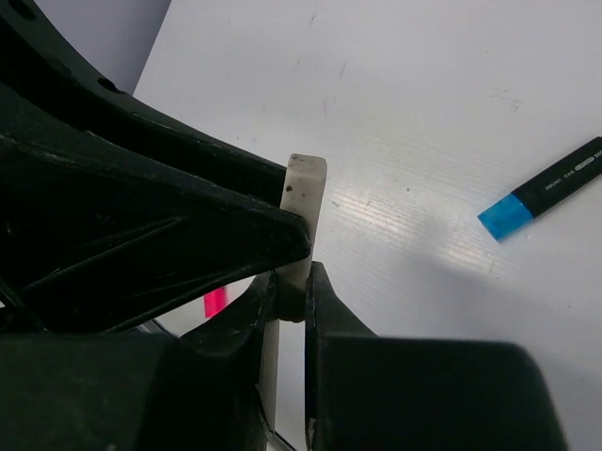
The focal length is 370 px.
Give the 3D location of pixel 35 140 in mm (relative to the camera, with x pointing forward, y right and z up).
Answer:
(88, -66, 20)

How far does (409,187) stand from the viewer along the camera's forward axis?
350 millimetres

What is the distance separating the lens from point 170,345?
34 mm

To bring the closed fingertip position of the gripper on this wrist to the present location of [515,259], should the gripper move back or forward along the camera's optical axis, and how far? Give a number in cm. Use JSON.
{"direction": "forward", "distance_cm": 14.7}

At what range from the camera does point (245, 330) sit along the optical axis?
0.080m

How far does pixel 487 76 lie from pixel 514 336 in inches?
8.90

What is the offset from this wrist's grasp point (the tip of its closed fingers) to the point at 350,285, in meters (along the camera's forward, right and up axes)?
(0.214, 0.046, -0.042)

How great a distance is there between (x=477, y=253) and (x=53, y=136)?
30.5 cm

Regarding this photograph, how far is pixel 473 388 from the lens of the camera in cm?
3.1

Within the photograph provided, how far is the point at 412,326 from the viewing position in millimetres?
328

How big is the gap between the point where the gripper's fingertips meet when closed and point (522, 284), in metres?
0.228

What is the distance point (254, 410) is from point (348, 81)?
15.31 inches

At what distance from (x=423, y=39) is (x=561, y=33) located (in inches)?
4.59

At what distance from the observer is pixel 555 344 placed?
27.4cm

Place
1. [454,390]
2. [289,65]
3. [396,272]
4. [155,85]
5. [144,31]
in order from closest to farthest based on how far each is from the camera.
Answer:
[454,390] → [396,272] → [289,65] → [155,85] → [144,31]

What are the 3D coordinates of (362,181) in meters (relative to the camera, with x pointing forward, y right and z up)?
(0.375, 0.054, 0.042)

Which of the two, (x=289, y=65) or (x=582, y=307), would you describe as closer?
(x=582, y=307)

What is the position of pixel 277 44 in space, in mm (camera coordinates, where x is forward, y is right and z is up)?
(463, -39, 225)

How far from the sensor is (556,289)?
280 millimetres

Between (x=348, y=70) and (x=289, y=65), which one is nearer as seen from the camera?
(x=348, y=70)

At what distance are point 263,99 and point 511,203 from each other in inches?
12.10

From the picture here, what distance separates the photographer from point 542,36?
31.3 centimetres

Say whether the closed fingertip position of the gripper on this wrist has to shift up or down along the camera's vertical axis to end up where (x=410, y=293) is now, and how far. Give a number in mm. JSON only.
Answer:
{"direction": "down", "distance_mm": 45}

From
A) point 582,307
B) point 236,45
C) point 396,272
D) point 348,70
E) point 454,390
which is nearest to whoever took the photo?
point 454,390

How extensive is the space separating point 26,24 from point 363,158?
30.2cm

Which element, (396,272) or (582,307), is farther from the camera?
(396,272)

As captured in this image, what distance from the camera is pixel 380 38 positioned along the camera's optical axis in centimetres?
39.1
